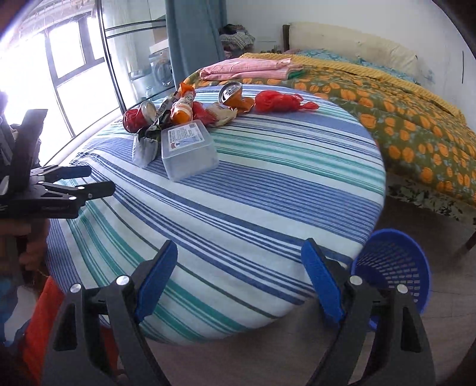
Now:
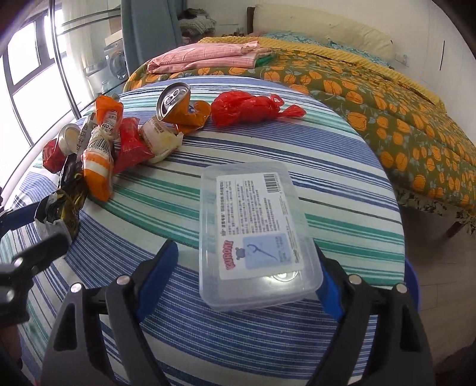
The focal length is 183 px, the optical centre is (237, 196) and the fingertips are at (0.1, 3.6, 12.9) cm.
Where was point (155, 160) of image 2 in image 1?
[218, 124]
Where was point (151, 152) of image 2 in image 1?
[216, 118]
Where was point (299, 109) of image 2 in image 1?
[314, 104]
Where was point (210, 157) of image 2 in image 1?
[253, 125]
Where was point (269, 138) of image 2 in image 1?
[292, 118]
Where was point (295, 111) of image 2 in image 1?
[311, 105]
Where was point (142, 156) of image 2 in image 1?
[210, 120]
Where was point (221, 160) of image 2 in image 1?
[260, 126]
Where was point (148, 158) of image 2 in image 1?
[214, 121]
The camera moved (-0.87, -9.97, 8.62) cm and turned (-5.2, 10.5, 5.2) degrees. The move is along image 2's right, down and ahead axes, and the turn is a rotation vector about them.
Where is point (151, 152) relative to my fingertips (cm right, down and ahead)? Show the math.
Match in image 1: (216, 118)
Lens distortion: too large to triangulate
Depth: about 16.2 cm
Right of the camera: about -8.5 cm
Down from the camera: about -4.3 cm
From the fingertips = (right, down, depth) - fingertips = (-8.5, -4.3, 16.2) - (0.1, 3.6, 12.9) = (-8.6, -7.9, 3.3) cm
Between the fingers? no
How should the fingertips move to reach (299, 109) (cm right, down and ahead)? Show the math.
Match in image 1: (314, 104)
Lens distortion: too large to triangulate
Depth: about 22.0 cm
Right of the camera: about 8.4 cm
Down from the camera: about -11.9 cm
From the fingertips = (right, down, depth) - fingertips = (8.4, -11.9, 22.0) - (0.1, 3.6, 12.9) = (8.3, -15.5, 9.1) cm
Between the fingers? no
